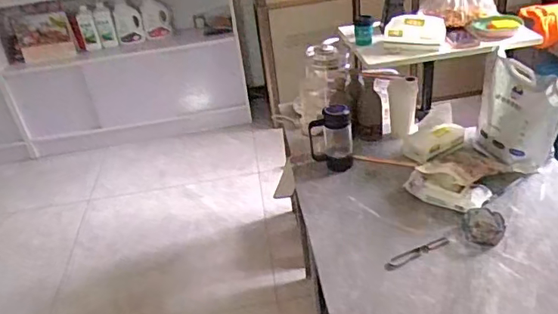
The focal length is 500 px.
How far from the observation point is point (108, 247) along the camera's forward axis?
1901mm

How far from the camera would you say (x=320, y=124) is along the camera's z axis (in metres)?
1.394

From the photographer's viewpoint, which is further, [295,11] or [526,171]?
[295,11]

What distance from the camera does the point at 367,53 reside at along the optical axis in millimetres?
1411

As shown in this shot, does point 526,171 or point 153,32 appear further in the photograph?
point 153,32

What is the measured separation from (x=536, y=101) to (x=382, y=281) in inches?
23.73

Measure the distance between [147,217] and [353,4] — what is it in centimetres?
131.7

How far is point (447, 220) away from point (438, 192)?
0.072 meters

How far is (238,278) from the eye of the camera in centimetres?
187.1

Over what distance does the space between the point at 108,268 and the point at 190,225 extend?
347mm

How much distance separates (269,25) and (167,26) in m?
0.569

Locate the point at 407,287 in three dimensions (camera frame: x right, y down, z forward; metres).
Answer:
(0.264, 0.270, 1.034)

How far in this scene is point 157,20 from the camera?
256.1 cm

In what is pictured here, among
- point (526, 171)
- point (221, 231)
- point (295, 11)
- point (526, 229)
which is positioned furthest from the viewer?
point (295, 11)

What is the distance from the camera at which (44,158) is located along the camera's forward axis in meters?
2.660

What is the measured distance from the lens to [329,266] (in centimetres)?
111.1

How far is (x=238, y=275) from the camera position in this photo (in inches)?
74.17

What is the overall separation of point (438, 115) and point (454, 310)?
1.998 feet

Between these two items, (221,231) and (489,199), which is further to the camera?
(221,231)

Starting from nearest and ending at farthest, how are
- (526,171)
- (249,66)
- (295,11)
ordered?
(526,171) → (295,11) → (249,66)

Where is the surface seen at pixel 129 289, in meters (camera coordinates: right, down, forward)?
(-0.527, 0.468, 1.770)

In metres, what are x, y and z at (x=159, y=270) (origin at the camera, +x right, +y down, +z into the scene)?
(-0.438, 0.416, 1.834)

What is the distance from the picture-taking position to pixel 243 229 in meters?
2.016
